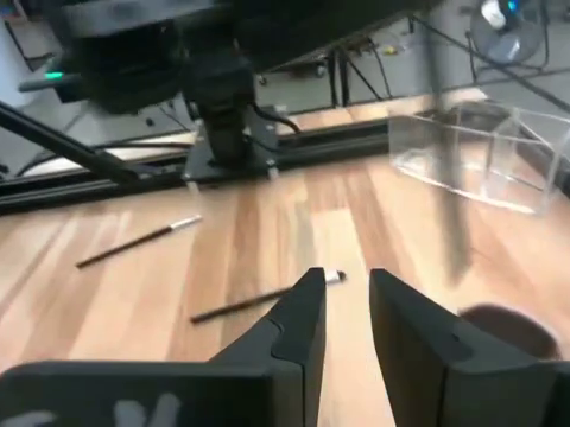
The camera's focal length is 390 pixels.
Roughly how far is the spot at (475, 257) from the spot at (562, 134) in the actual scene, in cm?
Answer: 14.6 cm
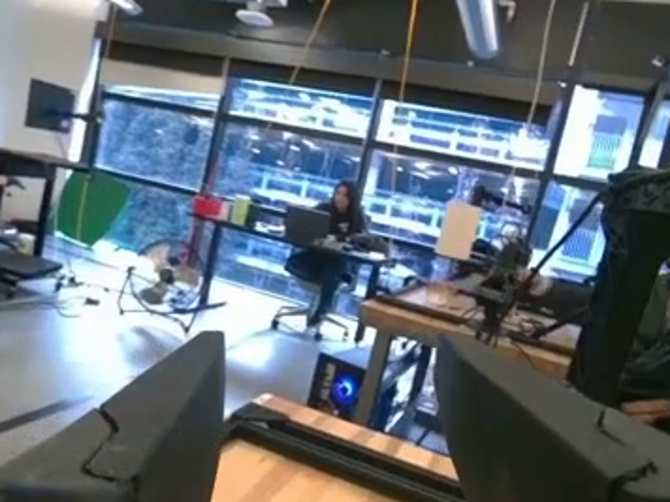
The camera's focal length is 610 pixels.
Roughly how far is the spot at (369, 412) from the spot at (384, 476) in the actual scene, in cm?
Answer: 125.3 cm
